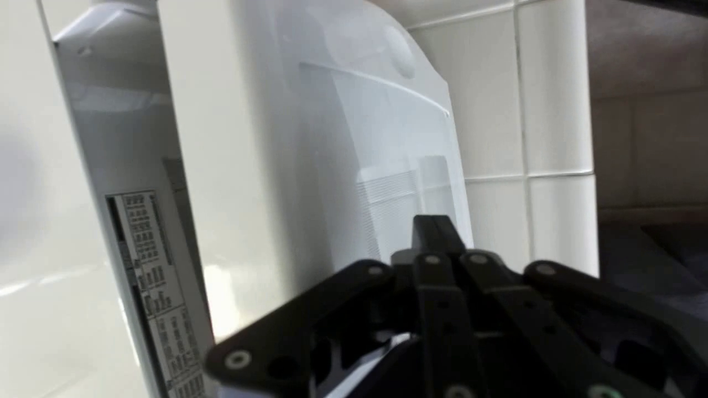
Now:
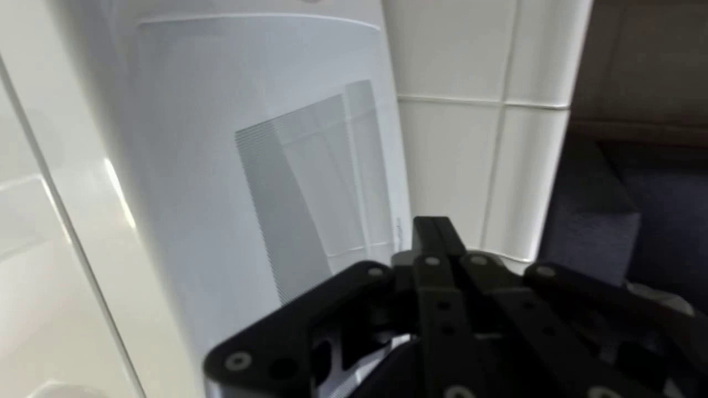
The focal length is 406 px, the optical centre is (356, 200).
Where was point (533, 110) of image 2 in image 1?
[557, 178]
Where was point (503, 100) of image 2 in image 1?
[526, 174]
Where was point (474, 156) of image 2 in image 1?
[508, 231]
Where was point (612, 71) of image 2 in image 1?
[638, 158]
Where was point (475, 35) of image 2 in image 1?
[487, 119]
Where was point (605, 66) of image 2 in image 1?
[630, 154]
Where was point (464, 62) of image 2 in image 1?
[481, 144]
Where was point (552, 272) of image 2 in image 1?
on the gripper
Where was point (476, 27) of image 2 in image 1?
[487, 113]
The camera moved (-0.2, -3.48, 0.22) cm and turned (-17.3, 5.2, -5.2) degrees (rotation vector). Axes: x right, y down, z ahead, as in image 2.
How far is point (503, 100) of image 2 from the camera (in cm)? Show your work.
Same point in image 1: (526, 174)
Lens distortion: small
Corrected for the turn = (526, 174) rotated by (17.3, -5.2, 5.2) degrees = (500, 63)
Disparity in y = 63 − 100 = -37 px
Pixels from centre = 63 − 200 = -137 px
Depth = (focal length × move down − pixels from centre × move ahead) ÷ disparity = (406 × (-3.48) − (-137) × 0.22) ÷ (-37) = (-1412.88 − (-30.14)) ÷ (-37) = -1382.74 ÷ (-37) = 37.4 cm
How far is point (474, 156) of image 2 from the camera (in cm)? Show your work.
Same point in image 1: (508, 231)
Lens distortion: small
Corrected for the turn = (508, 231) rotated by (17.3, -5.2, 5.2) degrees = (472, 120)
Disparity in y = 120 − 156 = -36 px
Pixels from centre = 120 − 200 = -80 px
Depth = (focal length × move down − pixels from centre × move ahead) ÷ disparity = (406 × (-3.48) − (-80) × 0.22) ÷ (-36) = (-1412.88 − (-17.6)) ÷ (-36) = -1395.28 ÷ (-36) = 38.8 cm
